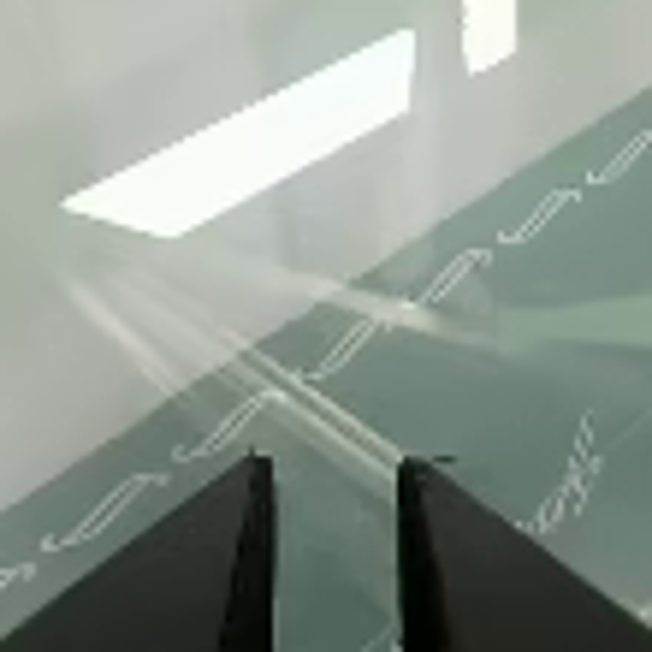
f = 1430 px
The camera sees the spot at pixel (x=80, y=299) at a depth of 27.7 centimeters.
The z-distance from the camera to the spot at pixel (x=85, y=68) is 25.3 centimeters.
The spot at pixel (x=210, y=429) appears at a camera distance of 32.2 centimeters.
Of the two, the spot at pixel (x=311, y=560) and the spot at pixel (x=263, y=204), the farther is the spot at pixel (x=311, y=560).
